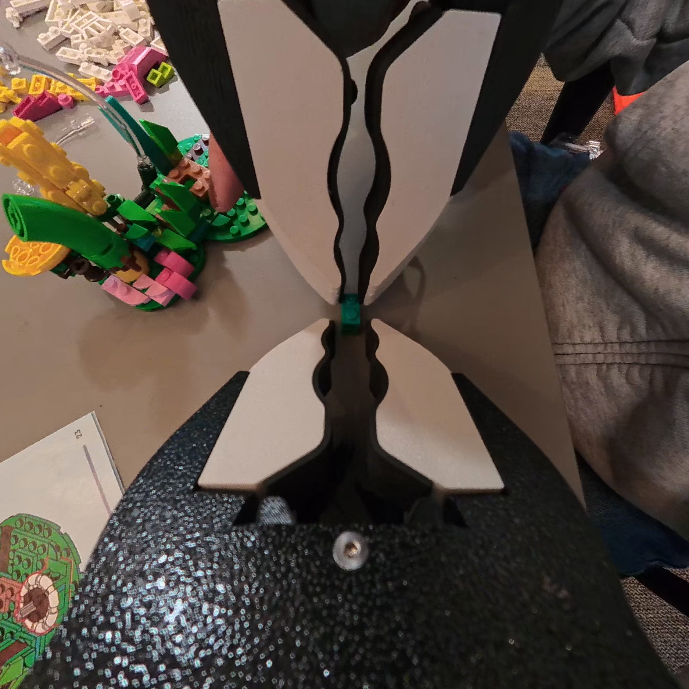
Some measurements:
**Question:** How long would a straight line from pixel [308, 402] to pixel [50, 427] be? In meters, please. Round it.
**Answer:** ~0.13 m

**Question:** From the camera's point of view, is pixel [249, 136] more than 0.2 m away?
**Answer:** no

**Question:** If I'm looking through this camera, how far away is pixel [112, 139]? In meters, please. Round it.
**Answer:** ~0.18 m

